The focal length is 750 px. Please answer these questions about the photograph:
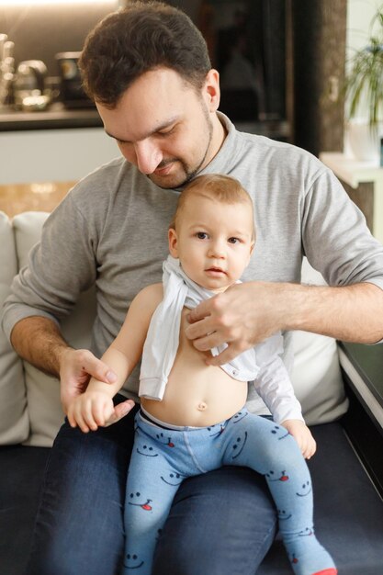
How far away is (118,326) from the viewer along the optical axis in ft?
5.43

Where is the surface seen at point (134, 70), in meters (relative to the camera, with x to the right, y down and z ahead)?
(-0.11, -0.40, 1.39)

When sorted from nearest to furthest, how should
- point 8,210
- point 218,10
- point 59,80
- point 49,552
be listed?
1. point 49,552
2. point 8,210
3. point 218,10
4. point 59,80

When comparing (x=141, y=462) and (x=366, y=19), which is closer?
(x=141, y=462)

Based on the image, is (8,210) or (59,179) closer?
(8,210)

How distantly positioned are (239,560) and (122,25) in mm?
993

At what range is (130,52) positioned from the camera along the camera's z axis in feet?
4.57

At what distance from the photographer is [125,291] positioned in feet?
5.32

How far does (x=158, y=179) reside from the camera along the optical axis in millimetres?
1535

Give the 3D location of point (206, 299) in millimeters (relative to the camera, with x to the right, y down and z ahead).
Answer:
(28, 23, 1407)

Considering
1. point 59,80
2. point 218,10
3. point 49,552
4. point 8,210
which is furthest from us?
point 59,80

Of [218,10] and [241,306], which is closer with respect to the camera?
[241,306]

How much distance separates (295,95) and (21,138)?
1499mm

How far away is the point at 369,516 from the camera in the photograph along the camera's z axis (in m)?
1.49

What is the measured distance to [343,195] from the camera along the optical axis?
1.55 meters

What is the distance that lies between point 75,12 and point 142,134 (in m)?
3.45

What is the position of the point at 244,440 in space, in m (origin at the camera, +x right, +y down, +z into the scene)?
(0.10, 0.28, 1.39)

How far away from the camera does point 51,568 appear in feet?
4.13

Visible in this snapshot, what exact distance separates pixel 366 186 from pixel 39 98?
1.96 meters

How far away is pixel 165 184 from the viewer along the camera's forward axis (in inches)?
60.8

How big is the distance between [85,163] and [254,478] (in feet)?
9.65

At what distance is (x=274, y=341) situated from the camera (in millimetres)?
1490

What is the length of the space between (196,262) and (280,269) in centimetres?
26
